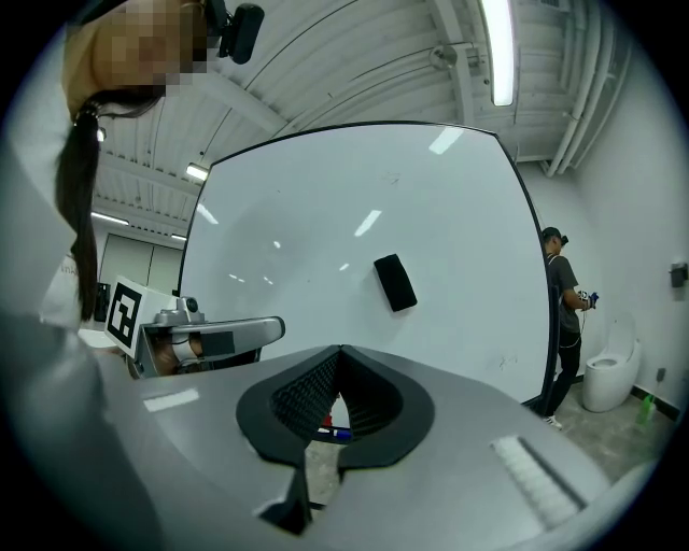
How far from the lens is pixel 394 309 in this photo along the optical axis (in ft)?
0.99

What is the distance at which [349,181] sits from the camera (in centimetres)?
37.9

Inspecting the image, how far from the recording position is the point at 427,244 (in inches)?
12.93

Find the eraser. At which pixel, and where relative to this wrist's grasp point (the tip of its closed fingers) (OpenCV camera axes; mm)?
(395, 281), offset (104, -36, 199)

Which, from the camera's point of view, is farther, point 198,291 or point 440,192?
point 198,291

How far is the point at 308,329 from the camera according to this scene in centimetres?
33.9

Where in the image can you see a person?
(561, 312)

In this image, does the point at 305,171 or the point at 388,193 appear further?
the point at 305,171

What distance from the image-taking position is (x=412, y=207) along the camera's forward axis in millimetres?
346

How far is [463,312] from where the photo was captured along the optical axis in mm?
295

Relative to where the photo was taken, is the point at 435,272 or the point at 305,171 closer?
the point at 435,272

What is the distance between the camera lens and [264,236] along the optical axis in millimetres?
390

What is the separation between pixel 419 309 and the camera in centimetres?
31.2

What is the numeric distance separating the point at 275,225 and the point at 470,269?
478 millimetres

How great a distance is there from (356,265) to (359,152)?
32.0 centimetres

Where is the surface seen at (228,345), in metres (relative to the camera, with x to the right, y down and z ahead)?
(-0.106, 0.067, 0.121)

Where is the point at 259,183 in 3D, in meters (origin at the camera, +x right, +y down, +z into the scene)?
(-0.258, -0.269, 0.422)

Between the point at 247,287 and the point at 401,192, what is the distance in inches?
17.64

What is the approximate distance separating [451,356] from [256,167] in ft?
2.45
